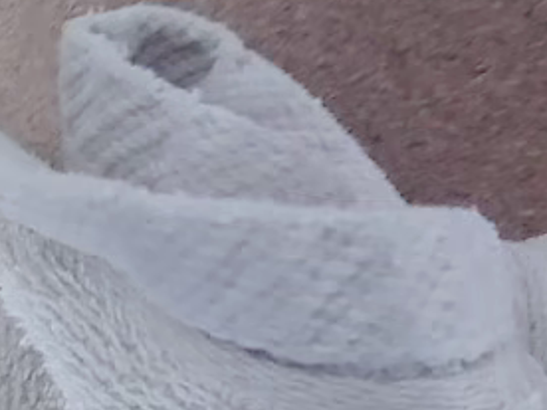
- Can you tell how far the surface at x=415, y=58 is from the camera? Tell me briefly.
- In camera coordinates, the surface at x=415, y=58 has a depth of 16.0 centimeters.
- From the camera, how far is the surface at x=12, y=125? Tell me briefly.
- Seen from the camera, the surface at x=12, y=125 lies at a depth of 16.6 centimeters.
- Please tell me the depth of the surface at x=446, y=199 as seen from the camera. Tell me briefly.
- The estimated depth of the surface at x=446, y=199 from the camera is 16.3 centimeters.
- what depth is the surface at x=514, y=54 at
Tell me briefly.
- Looking through the camera, the surface at x=514, y=54 is about 15.9 centimeters away.
